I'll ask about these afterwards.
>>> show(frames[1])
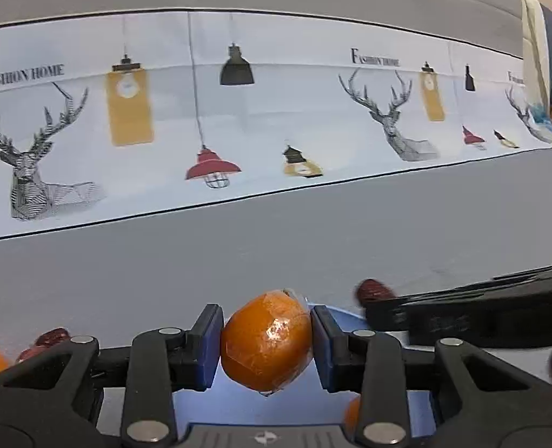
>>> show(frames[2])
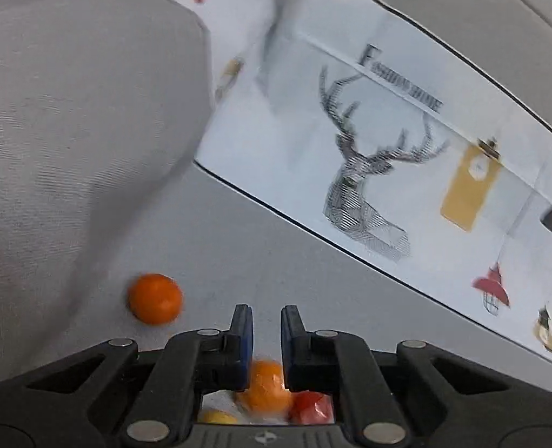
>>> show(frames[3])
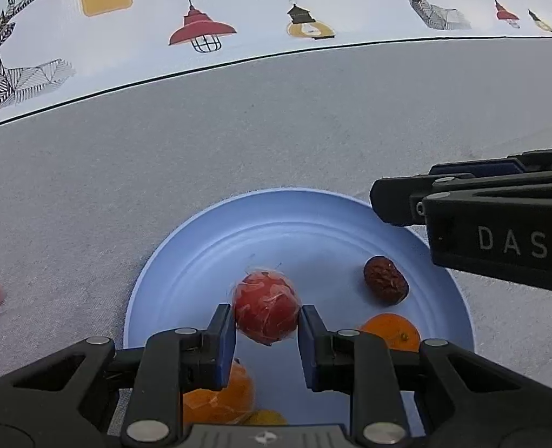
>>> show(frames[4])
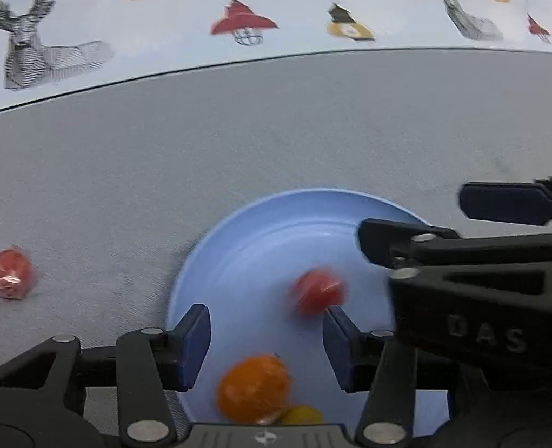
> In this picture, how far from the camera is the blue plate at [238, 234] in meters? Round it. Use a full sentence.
The camera is separated from the blue plate at [238, 234] by 0.25 metres.
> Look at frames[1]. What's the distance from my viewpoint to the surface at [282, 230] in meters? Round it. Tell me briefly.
The depth at the surface at [282, 230] is 0.48 metres.
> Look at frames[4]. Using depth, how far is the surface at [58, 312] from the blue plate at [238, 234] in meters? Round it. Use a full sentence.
The straight-line distance between the surface at [58, 312] and the blue plate at [238, 234] is 0.13 metres.
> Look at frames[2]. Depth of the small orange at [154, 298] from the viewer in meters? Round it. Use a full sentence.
In camera coordinates, the small orange at [154, 298] has a depth of 0.27 metres.
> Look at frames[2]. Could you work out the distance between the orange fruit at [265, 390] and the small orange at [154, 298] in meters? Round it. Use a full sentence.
The 3D distance between the orange fruit at [265, 390] and the small orange at [154, 298] comes to 0.10 metres.
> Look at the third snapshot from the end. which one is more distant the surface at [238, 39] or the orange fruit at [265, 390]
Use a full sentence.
Comparing the surface at [238, 39] with the orange fruit at [265, 390], the object at greater depth is the surface at [238, 39].
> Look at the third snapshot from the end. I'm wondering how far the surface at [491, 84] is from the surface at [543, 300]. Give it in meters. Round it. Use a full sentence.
The distance separating the surface at [543, 300] and the surface at [491, 84] is roughly 0.35 metres.
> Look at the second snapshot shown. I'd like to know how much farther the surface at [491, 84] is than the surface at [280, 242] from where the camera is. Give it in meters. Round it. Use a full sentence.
The extra depth of the surface at [491, 84] over the surface at [280, 242] is 0.07 metres.
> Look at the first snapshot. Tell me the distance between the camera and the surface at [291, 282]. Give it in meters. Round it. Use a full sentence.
The camera is separated from the surface at [291, 282] by 0.41 metres.
